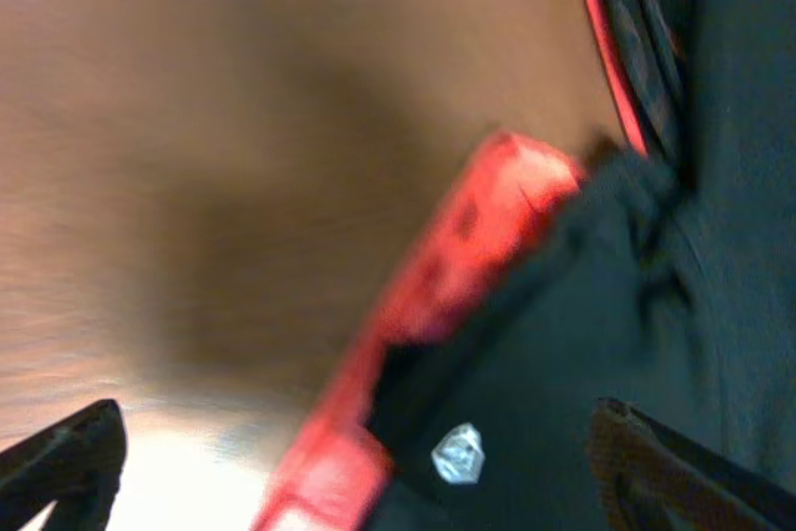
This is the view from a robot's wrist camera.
(1) how far do the fingers have to go forward to get to the black fabric @ 659,311
I need it in millimetres. Digits only.
Solution: 94
(2) Relative to the hand, does the black fabric @ 659,311 fall on the left or right?
Solution: right
